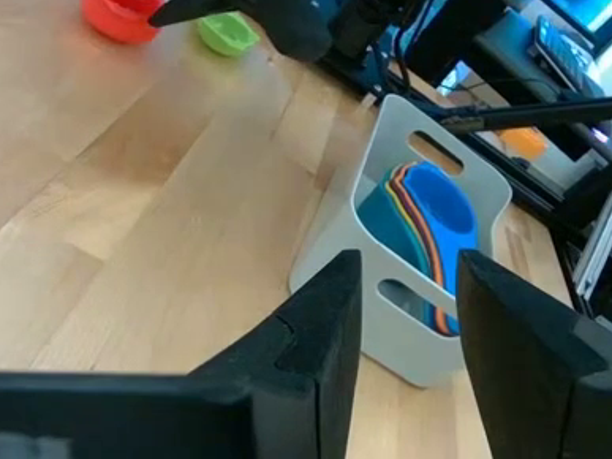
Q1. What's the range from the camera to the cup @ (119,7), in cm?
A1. around 36.0 centimeters

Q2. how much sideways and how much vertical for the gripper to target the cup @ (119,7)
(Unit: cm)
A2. left by 18.1 centimeters, up by 4.7 centimeters

